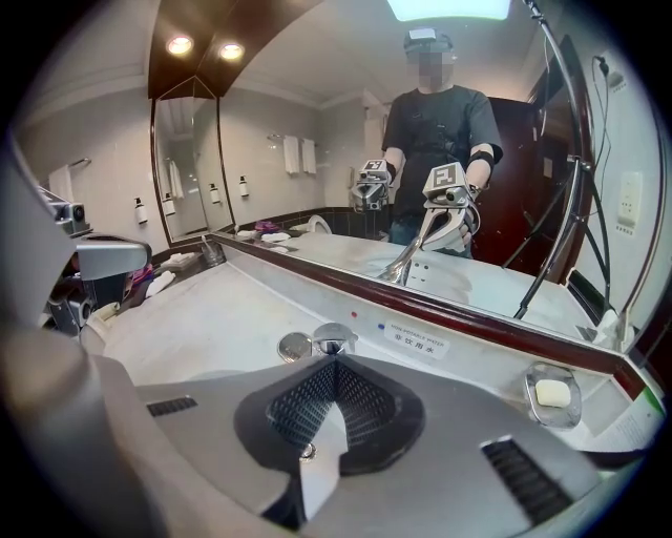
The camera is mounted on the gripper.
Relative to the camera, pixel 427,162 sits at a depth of 518 mm.
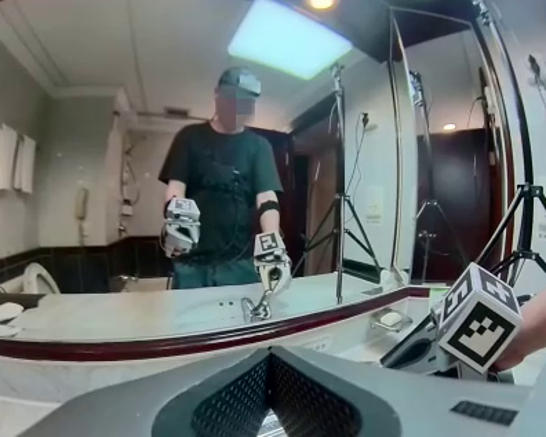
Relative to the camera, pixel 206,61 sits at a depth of 1378 mm.
